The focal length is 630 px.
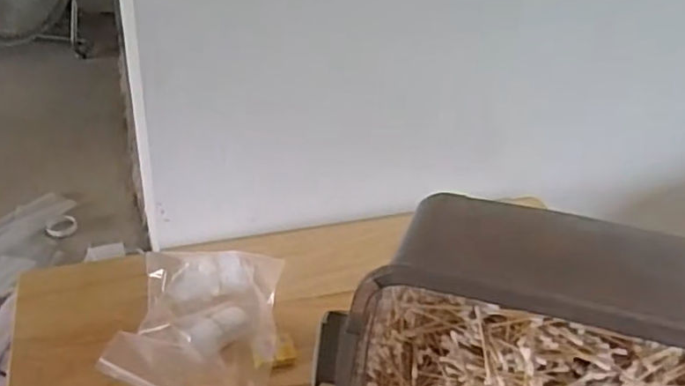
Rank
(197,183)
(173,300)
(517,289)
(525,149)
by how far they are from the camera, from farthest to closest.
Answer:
1. (525,149)
2. (197,183)
3. (173,300)
4. (517,289)

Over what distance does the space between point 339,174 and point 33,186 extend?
1339mm

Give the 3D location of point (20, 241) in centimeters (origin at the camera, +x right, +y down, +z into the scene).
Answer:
(-87.6, 12.7, 161.7)

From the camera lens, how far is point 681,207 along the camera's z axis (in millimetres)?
1232

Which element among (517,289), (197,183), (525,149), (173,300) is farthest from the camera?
(525,149)

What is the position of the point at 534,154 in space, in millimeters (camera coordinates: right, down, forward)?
(277, -54, 996)

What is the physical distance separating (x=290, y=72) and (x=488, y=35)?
0.26 meters

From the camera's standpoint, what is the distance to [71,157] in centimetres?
203.7

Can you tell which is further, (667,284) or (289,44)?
(289,44)

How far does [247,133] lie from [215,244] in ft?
0.53

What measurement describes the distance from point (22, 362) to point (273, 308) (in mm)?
301

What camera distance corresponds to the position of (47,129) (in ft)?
6.81

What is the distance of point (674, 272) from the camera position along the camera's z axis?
546 millimetres

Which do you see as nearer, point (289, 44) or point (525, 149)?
point (289, 44)

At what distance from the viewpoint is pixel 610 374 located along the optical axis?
0.59 meters

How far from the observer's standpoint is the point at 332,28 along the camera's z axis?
0.87 meters

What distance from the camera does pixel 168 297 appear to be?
0.77 m

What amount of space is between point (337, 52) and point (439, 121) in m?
0.17

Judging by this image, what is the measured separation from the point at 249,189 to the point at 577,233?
1.489 feet

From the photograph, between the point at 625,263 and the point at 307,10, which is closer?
the point at 625,263

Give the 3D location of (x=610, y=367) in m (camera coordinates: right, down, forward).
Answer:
(0.230, 0.153, 0.585)

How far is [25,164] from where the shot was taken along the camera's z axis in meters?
1.92

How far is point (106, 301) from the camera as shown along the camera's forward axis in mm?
752
